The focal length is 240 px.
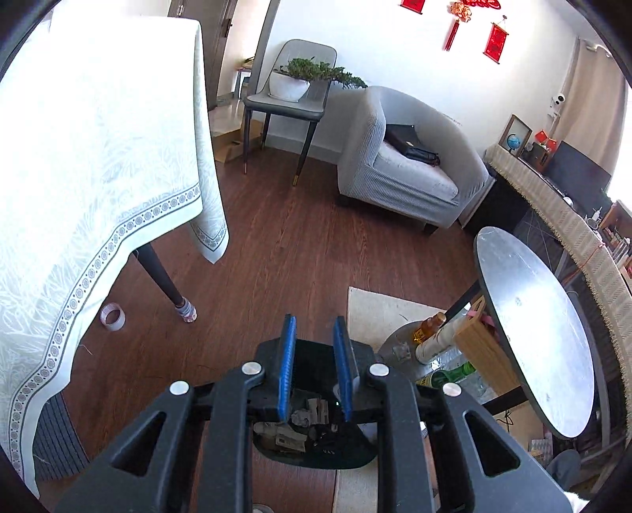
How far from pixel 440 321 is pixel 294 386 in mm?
429

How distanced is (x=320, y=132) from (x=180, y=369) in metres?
1.553

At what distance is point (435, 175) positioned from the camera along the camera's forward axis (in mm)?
1045

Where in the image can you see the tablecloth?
(99, 166)

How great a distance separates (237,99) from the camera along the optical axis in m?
2.549

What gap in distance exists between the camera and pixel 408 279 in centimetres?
102.5

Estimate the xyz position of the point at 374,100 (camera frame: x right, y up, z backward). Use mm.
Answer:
(283, 750, -926)

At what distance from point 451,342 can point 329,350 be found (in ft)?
1.042

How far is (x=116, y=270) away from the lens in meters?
0.222

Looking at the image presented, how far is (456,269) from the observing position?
3.915 feet

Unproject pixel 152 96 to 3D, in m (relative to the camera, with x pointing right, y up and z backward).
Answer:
(-0.172, 0.176, -0.169)

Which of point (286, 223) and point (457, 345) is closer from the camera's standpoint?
point (457, 345)

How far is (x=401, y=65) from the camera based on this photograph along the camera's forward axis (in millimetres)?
1075

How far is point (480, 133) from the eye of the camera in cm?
127.1

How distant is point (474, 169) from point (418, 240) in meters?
0.514

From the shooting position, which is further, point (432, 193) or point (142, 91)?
point (432, 193)

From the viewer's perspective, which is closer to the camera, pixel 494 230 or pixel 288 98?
pixel 494 230

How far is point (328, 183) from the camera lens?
142.0cm
